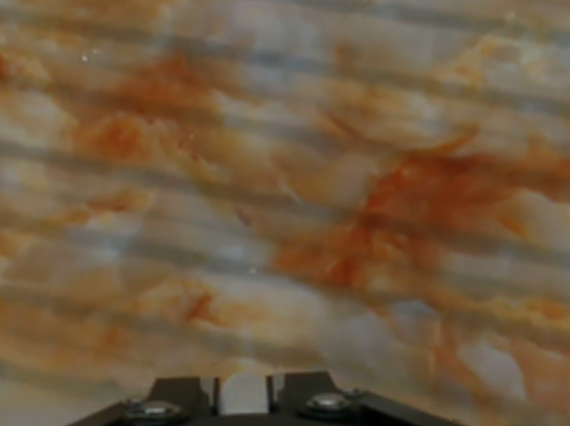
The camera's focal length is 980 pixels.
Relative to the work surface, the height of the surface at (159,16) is 0 millimetres.
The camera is 539 millimetres above the work surface.
